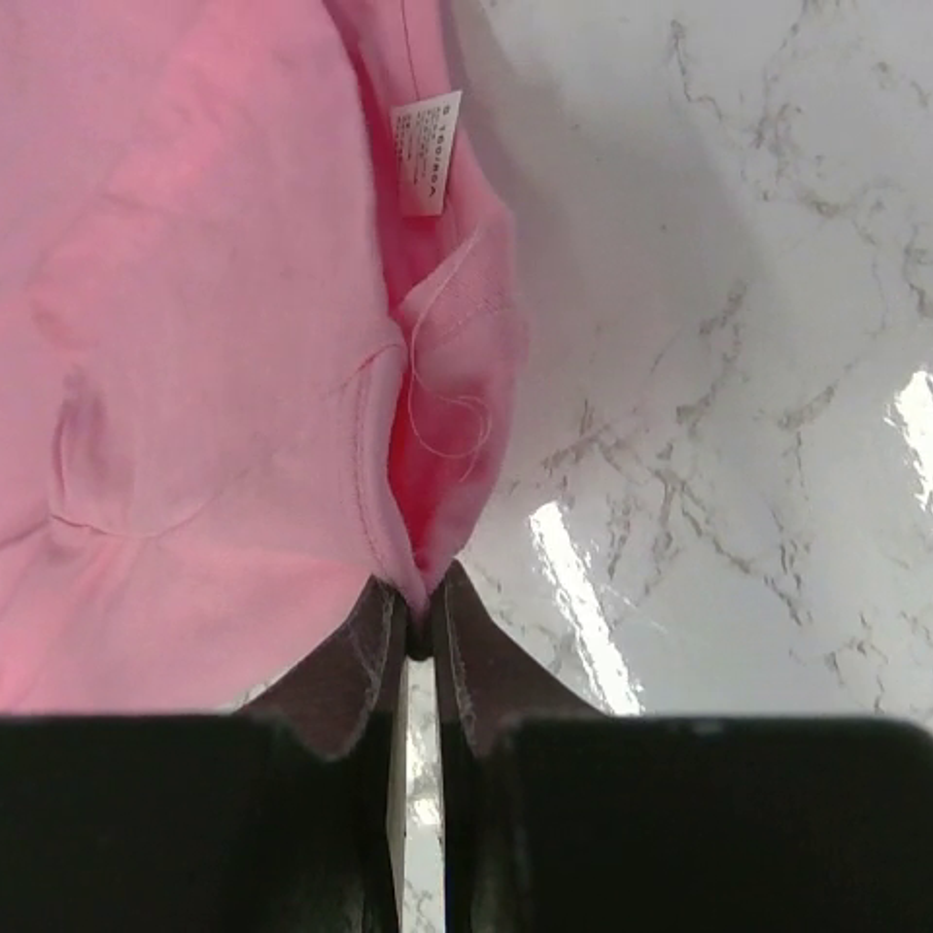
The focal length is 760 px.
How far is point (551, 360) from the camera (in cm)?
22.8
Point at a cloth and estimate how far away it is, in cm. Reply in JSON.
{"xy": [156, 387], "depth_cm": 29.3}
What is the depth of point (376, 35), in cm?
23.0
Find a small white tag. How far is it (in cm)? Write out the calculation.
Pixel: (424, 127)
Edge pixels: (409, 214), (427, 99)
Apparent size = sqrt((427 - 409)**2 + (214 - 99)**2) = 116 px
Actual size ~ 3.3 cm
Distance from the camera = focal length * actual size / apparent size = 760 * 3.3 / 116 = 21.6 cm
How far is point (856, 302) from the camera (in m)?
0.19
